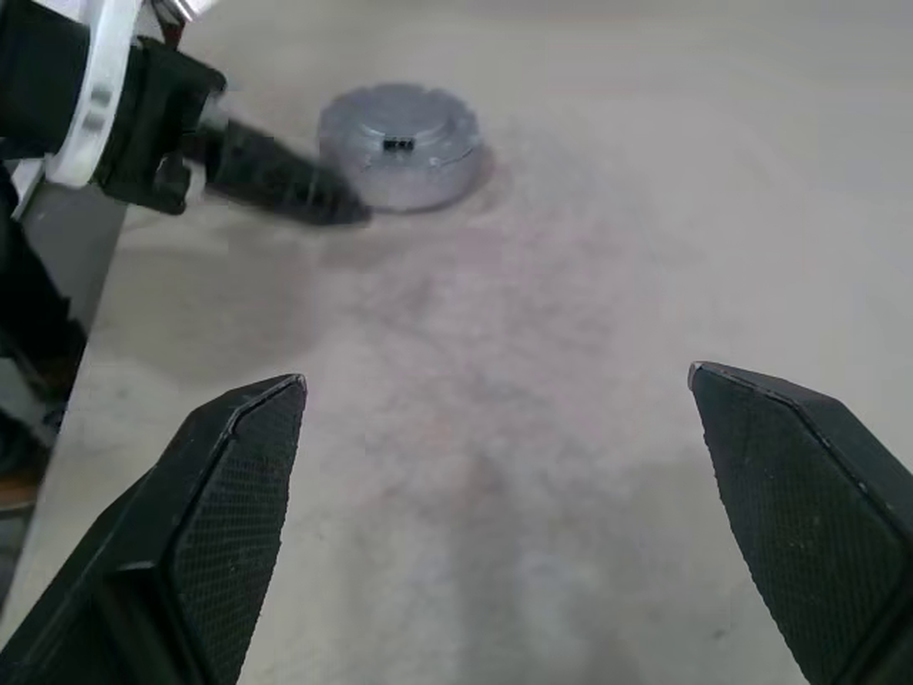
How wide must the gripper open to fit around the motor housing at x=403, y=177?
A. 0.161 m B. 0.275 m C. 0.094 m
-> C
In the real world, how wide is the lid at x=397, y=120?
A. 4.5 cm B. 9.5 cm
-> B
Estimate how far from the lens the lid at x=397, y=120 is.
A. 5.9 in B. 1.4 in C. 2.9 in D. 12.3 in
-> D
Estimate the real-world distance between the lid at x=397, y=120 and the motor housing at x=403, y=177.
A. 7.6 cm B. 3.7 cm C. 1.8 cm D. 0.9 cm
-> B
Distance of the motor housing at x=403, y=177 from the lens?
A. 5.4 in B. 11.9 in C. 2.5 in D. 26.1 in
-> B
